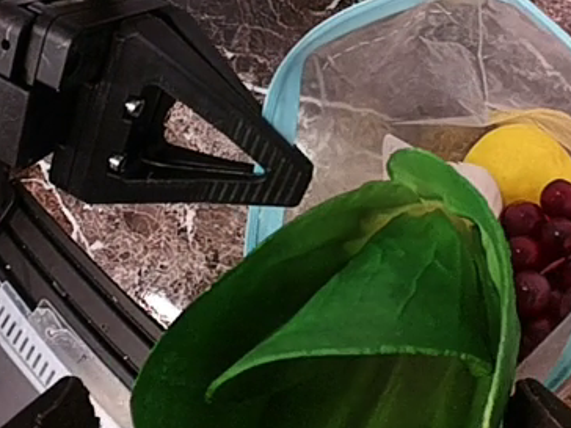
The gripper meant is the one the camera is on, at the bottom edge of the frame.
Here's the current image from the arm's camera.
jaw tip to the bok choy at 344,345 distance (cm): 2
